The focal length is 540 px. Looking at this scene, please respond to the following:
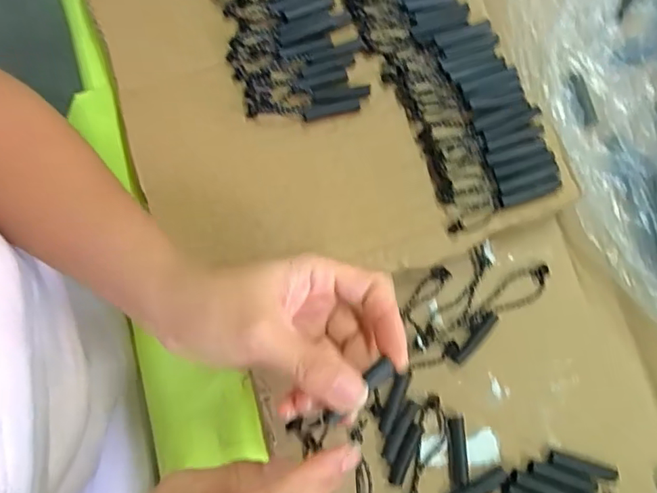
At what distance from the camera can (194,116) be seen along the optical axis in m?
0.35

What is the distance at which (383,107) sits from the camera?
349mm

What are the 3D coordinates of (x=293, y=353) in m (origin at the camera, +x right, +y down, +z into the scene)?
(-0.015, 0.045, 0.226)

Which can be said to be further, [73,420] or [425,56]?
[425,56]

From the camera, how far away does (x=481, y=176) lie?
1.079 feet

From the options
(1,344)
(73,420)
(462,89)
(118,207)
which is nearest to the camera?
(1,344)

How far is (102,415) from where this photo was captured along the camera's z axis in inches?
13.28

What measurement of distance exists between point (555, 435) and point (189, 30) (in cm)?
34.9

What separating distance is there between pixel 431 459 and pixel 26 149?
27.8 centimetres

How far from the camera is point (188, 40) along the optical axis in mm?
365

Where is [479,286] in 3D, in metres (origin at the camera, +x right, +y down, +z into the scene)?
(0.094, 0.025, 0.334)

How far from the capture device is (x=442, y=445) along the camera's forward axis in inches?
12.42

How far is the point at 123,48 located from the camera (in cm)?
36.5

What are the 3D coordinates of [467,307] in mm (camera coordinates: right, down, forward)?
(86, 38, 333)

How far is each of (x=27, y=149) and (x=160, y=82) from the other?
0.370ft

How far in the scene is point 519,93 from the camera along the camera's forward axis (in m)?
0.34

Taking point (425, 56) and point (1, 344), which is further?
point (425, 56)

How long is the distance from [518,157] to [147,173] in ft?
0.75

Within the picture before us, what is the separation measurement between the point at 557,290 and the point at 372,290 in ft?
0.50

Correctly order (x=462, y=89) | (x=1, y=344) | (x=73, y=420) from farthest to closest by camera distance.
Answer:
(x=462, y=89)
(x=73, y=420)
(x=1, y=344)

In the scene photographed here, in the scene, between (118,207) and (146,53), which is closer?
(118,207)

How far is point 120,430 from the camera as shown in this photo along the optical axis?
336 millimetres

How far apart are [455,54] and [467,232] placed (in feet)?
0.39
